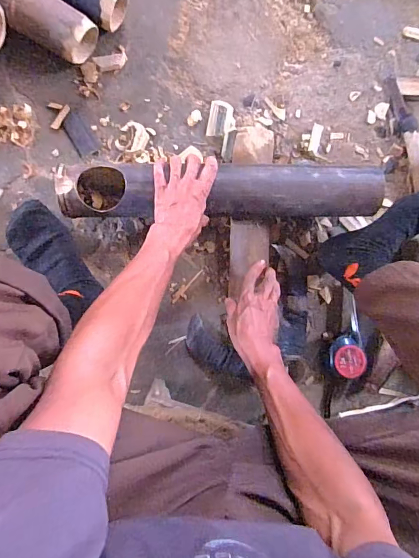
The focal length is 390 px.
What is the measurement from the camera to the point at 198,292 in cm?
68.9

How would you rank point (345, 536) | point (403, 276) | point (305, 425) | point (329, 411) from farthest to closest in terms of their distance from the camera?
1. point (329, 411)
2. point (403, 276)
3. point (305, 425)
4. point (345, 536)

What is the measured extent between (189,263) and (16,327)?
368mm

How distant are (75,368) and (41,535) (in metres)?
0.126

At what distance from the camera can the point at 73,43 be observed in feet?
1.887

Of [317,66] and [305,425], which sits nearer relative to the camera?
[305,425]

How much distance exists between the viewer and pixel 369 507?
14.38 inches

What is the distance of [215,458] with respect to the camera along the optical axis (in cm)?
44.6

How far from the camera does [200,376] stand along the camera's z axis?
2.281 ft

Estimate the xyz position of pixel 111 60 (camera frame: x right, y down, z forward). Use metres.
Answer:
(-0.163, -0.364, 0.640)

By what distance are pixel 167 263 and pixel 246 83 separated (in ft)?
1.297

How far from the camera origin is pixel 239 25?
2.178 ft

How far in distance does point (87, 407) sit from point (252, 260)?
404 millimetres

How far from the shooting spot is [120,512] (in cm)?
36.2

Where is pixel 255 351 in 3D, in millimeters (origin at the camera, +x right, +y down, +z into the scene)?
(63, 101, 544)

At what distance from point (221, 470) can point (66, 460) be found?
0.222 metres

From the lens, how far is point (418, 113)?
0.715 metres

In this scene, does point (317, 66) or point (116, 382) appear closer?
point (116, 382)

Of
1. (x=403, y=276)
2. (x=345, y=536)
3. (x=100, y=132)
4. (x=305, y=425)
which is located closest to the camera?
(x=345, y=536)

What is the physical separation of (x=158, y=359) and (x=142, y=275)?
0.953 ft

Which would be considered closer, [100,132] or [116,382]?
[116,382]

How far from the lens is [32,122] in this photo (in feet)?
2.077

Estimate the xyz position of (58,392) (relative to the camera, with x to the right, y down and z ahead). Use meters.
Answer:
(-0.118, 0.089, 0.308)
